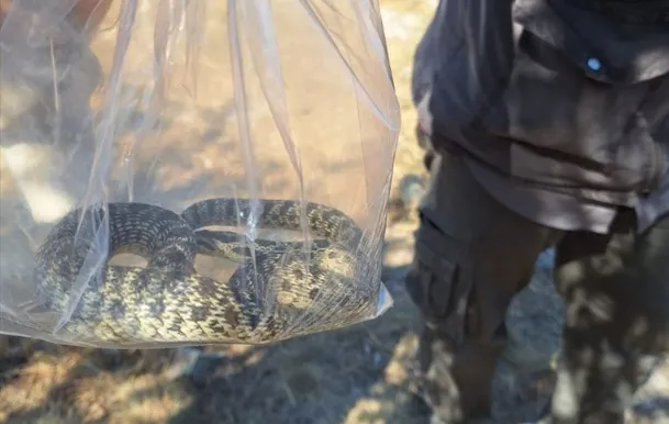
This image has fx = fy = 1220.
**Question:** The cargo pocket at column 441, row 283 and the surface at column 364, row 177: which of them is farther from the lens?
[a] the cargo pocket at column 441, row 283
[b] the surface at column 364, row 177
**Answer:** a

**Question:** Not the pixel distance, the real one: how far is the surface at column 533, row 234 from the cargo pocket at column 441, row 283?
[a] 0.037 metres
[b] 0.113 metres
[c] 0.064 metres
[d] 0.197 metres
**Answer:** d

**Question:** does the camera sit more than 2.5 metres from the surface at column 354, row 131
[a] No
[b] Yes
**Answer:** a

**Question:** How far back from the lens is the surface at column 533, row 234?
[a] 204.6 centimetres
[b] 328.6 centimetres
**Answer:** a

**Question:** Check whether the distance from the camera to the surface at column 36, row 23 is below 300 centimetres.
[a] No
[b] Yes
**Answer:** b

